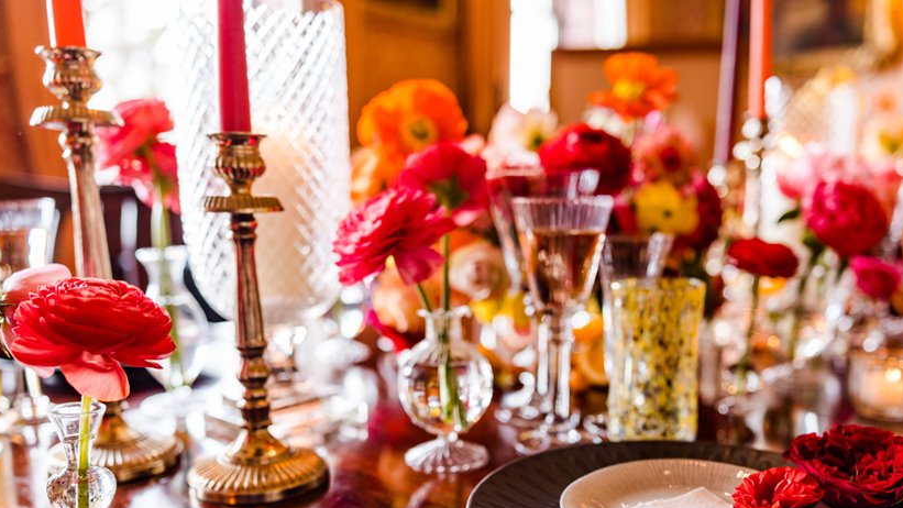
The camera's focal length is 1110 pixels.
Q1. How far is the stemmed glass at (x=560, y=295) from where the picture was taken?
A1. 750 millimetres

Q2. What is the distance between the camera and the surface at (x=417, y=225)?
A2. 650 millimetres

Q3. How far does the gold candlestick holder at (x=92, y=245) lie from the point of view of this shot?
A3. 700 millimetres

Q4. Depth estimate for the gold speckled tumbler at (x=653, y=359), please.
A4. 712 millimetres

